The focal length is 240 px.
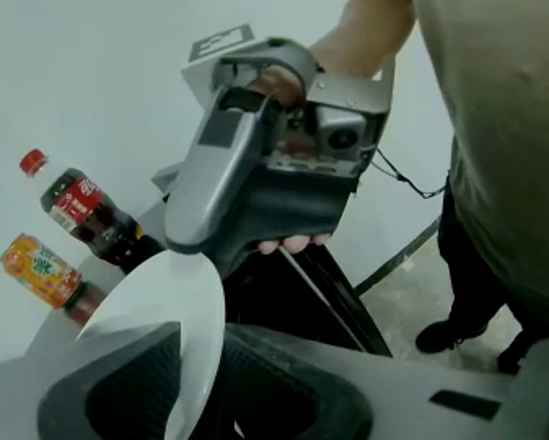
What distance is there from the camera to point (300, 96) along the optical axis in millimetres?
150

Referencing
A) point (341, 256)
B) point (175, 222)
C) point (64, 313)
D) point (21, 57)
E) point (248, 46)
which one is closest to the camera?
point (175, 222)

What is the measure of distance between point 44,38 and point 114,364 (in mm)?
767

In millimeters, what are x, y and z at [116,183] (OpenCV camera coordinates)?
(-427, -102, 573)

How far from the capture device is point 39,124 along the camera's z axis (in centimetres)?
42.2

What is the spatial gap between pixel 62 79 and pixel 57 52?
7.2cm

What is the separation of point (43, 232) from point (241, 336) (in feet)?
2.085

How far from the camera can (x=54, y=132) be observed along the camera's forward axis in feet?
1.474

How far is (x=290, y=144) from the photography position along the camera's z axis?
0.182m

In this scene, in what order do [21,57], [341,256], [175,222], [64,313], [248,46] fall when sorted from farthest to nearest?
1. [341,256]
2. [21,57]
3. [64,313]
4. [248,46]
5. [175,222]

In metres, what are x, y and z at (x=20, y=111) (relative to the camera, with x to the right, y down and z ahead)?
(-0.644, -0.295, 0.382)

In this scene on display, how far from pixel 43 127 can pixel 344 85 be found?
0.716 metres

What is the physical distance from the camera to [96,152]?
0.519 metres

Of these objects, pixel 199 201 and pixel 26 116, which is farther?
pixel 26 116

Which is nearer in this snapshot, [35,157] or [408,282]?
[35,157]

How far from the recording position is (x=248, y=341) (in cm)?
9.2

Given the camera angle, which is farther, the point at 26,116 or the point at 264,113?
the point at 26,116

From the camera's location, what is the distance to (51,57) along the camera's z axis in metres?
0.371

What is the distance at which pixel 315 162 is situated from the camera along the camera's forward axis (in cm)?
18.7

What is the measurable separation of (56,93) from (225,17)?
0.490 meters

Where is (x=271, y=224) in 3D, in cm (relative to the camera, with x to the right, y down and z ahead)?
(-0.2, 0.3, 16.3)

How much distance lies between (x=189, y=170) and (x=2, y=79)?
0.750 metres

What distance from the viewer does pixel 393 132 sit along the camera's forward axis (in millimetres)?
838
